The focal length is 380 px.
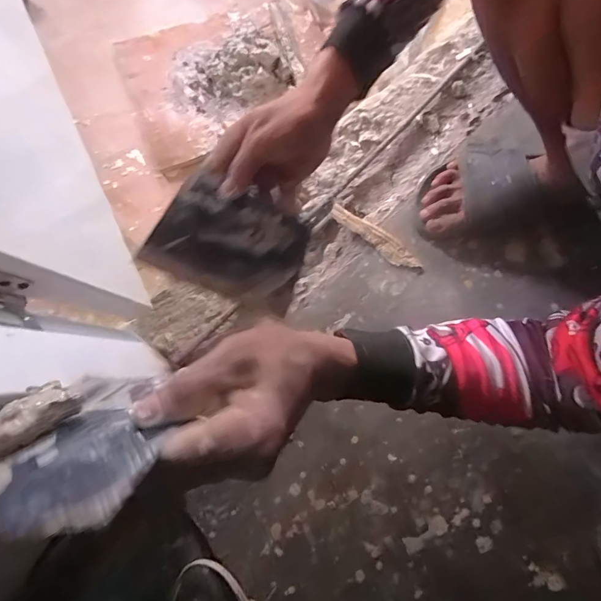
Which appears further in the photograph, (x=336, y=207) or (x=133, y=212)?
(x=133, y=212)

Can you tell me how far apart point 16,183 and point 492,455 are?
96.2 centimetres

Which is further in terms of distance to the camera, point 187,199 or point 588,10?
point 187,199

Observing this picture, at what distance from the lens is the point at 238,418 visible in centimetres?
20.7

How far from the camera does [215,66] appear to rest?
2.803ft

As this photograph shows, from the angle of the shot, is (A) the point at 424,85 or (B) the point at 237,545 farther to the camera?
(A) the point at 424,85

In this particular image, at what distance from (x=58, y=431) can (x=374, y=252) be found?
423 millimetres

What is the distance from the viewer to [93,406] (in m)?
0.242

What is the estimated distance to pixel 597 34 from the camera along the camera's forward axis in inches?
9.29

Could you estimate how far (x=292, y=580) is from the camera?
488 millimetres

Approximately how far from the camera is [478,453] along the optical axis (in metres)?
0.491

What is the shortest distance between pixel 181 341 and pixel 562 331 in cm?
44.1

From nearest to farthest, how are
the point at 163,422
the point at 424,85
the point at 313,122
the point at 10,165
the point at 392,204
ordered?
the point at 163,422 → the point at 313,122 → the point at 392,204 → the point at 424,85 → the point at 10,165

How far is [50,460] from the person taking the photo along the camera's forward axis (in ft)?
0.628

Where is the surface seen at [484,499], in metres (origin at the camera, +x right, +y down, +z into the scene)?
(0.235, 0.251, 0.483)

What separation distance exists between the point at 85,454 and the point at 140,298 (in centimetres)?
78.5

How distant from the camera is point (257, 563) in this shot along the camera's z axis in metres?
0.492

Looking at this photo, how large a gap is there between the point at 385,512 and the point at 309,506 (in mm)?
98

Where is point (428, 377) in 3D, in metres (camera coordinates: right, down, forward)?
(0.094, 0.056, 0.278)

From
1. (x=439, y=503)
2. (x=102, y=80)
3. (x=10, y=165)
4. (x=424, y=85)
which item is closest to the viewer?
(x=439, y=503)

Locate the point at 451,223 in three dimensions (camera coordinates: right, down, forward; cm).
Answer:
(20.6, -10.6, 50.5)

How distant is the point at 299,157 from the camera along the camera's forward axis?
340 mm

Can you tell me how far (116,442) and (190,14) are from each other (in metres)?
1.157
